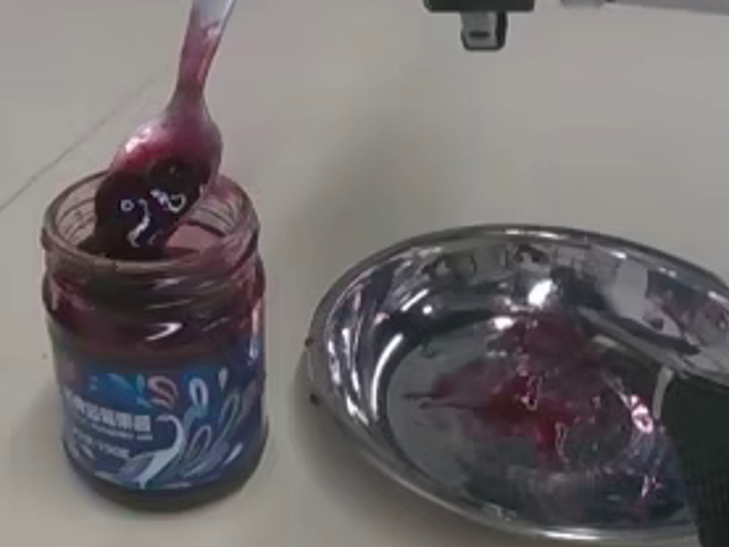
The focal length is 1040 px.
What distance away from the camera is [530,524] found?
257 mm

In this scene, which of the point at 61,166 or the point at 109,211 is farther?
the point at 61,166

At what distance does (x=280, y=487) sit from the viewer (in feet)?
0.936

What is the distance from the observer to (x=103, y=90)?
1.621 feet

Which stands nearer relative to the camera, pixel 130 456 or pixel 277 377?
pixel 130 456

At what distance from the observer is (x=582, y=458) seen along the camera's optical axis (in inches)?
11.81

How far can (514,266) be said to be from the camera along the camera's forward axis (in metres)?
0.352

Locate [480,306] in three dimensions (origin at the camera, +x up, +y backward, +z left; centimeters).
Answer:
(-1.1, -34.7, -3.6)

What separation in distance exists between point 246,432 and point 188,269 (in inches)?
2.23

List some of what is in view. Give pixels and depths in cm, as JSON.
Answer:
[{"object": "round shiny steel plate", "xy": [548, 377], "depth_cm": 32.6}, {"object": "dark blue label", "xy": [164, 416], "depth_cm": 25.1}, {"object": "small silvery metal spoon", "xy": [185, 109], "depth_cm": 25.9}]

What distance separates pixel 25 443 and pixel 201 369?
0.258ft

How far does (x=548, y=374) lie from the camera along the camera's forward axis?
0.327 metres

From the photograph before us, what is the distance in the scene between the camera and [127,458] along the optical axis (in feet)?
0.849

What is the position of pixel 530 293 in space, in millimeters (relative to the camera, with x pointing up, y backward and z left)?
(-7, -350, -53)

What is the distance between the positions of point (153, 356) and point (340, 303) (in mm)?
91

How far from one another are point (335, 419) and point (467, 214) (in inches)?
6.25

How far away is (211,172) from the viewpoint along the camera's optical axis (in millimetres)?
257

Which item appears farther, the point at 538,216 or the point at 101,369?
the point at 538,216
